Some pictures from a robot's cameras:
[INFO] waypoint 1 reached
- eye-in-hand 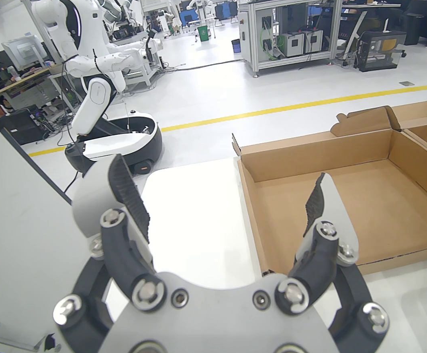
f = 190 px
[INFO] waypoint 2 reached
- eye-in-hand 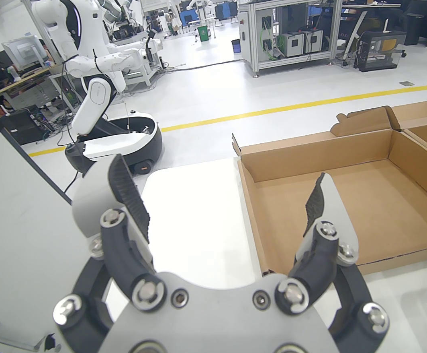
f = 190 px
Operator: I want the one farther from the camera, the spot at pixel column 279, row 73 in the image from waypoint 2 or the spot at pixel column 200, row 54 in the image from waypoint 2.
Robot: spot at pixel column 200, row 54 in the image from waypoint 2
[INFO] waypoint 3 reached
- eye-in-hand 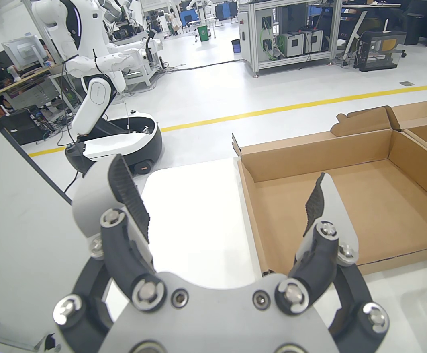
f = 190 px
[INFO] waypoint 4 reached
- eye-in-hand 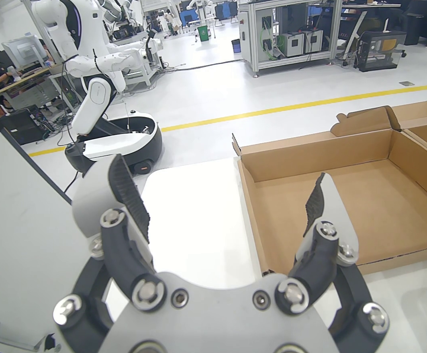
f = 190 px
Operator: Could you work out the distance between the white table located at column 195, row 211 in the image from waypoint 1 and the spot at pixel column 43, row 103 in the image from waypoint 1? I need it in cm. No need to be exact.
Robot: 381
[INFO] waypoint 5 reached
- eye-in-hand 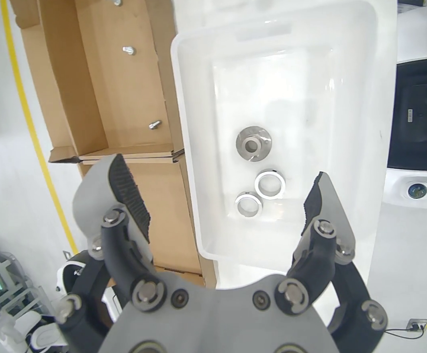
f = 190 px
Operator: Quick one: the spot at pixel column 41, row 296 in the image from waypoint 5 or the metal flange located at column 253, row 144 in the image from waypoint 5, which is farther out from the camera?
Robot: spot at pixel column 41, row 296 in the image from waypoint 5
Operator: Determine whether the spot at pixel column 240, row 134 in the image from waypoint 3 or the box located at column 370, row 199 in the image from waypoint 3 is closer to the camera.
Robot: box located at column 370, row 199 in the image from waypoint 3
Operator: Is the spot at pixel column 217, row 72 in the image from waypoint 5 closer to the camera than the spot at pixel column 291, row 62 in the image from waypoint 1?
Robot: Yep.
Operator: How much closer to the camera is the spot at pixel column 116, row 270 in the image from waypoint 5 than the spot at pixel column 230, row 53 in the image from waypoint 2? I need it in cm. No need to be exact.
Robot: 368
